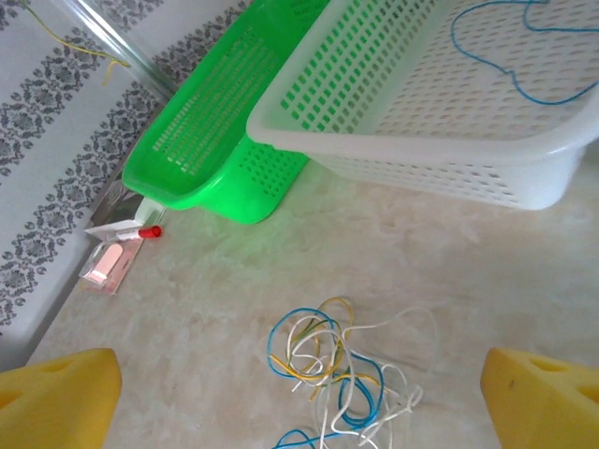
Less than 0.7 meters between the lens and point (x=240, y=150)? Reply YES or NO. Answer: YES
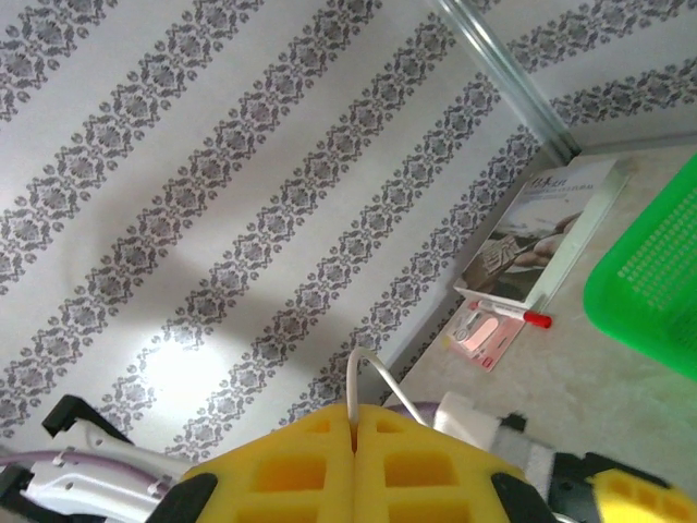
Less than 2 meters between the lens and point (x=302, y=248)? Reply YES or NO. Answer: YES
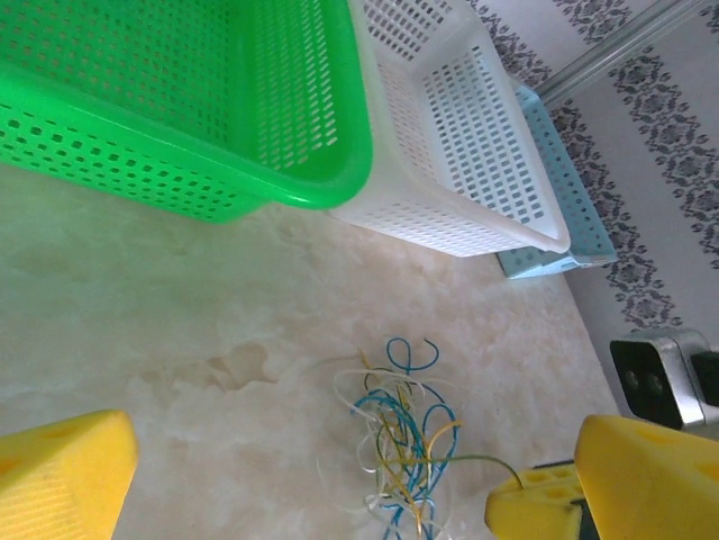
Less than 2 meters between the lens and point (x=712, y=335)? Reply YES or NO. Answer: YES
